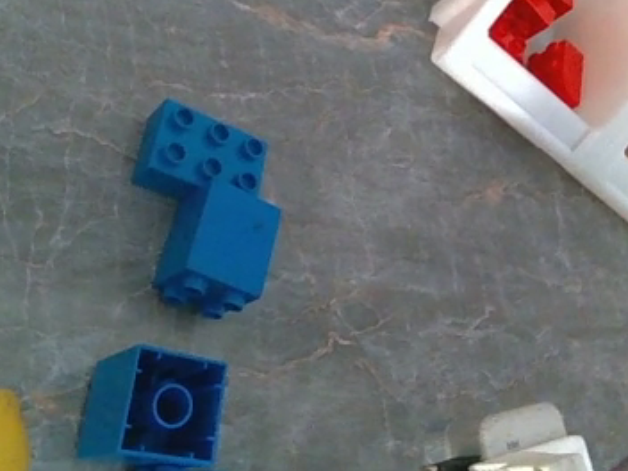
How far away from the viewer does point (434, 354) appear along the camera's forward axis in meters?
0.35

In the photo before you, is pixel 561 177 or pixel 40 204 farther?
pixel 561 177

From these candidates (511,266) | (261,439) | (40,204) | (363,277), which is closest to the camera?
(40,204)

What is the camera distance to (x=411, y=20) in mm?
413

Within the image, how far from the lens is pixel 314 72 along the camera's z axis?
0.36m

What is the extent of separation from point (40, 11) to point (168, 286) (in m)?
0.12

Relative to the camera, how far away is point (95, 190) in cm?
27.4

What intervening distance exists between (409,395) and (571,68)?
0.24m

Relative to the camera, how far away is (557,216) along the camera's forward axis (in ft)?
1.45

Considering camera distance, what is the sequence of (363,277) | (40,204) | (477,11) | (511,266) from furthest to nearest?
(511,266), (477,11), (363,277), (40,204)

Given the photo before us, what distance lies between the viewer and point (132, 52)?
0.30 metres

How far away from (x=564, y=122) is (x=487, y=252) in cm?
9.2

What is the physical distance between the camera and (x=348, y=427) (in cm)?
31.0

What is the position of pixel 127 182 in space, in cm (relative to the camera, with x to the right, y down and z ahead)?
(-7.3, -2.1, 28.2)

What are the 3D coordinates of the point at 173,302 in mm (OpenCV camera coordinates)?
(-54, 25, 278)

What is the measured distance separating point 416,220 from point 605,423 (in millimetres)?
170

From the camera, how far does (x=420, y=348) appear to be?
0.34m

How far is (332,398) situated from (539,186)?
0.21 m

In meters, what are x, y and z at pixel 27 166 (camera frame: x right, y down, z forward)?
(-0.104, -0.026, 0.261)

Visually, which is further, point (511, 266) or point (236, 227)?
point (511, 266)

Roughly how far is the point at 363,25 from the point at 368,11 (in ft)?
0.04

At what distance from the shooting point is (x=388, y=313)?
340 millimetres
